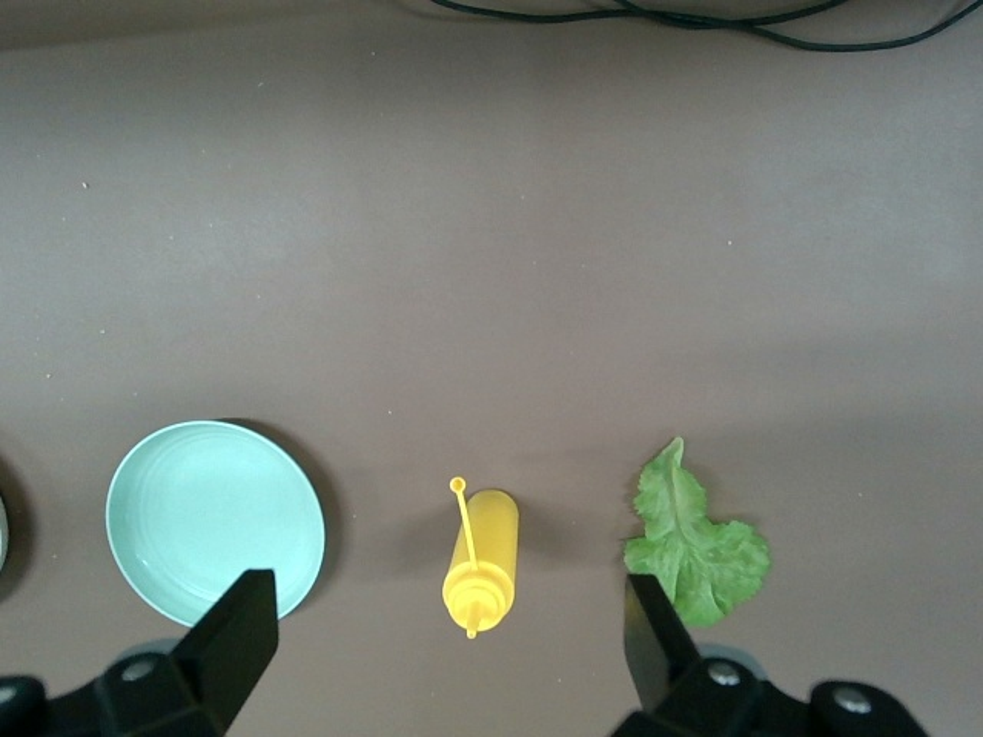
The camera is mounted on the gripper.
Q: If a cursor moved straight across the picture from left to right, would it pass the green lettuce leaf before the yellow squeeze bottle seen at x=479, y=584?
A: No.
Q: Quick one: tapping the green lettuce leaf to move it farther from the yellow squeeze bottle seen at x=479, y=584. left or right side, as seen in the image?
A: Left.
